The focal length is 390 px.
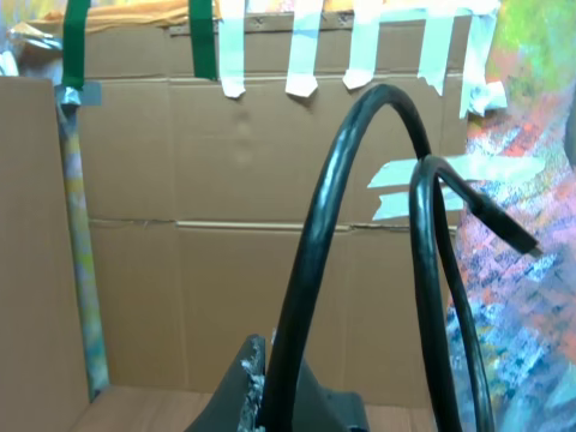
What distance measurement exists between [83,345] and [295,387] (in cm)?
99.4

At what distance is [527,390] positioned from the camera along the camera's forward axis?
0.898 meters

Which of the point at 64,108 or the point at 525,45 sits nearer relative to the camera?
the point at 525,45

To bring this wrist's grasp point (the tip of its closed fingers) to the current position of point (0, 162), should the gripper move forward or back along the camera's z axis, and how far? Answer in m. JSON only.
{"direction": "forward", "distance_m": 0.546}

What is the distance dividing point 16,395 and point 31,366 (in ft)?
0.175

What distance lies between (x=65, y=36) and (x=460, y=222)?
0.918m

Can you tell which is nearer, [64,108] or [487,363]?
[64,108]

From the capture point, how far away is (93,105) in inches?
32.48

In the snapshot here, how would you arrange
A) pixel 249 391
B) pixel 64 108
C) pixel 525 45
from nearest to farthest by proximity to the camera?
1. pixel 249 391
2. pixel 525 45
3. pixel 64 108

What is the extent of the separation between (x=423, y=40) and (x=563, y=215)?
45.8 cm

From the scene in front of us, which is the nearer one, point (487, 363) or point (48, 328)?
point (48, 328)

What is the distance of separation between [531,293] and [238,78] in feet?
2.535

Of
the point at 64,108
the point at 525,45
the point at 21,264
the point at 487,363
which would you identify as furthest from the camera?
the point at 487,363

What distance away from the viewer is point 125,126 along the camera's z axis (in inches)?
32.68

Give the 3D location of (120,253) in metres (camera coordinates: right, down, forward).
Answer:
(-0.391, 0.088, 0.896)

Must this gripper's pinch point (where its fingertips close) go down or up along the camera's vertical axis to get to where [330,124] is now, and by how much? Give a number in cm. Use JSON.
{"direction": "up", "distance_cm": 22.0}

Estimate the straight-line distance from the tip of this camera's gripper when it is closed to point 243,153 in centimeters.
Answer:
75.2

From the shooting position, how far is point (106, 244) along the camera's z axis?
894mm

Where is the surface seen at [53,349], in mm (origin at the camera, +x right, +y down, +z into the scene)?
(-487, 278, 788)

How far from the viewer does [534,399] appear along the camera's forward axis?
0.899m

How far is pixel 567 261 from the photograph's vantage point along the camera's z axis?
83.0 cm

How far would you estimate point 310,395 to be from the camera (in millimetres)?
66

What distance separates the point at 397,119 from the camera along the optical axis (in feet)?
2.570

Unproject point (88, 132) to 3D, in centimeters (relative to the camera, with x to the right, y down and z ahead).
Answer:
(-43.9, -18.3, 83.9)

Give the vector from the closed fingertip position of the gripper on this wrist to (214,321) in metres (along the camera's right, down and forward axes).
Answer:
(-0.171, 0.214, 0.819)

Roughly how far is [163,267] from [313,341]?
0.388 m

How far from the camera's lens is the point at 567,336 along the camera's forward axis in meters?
0.863
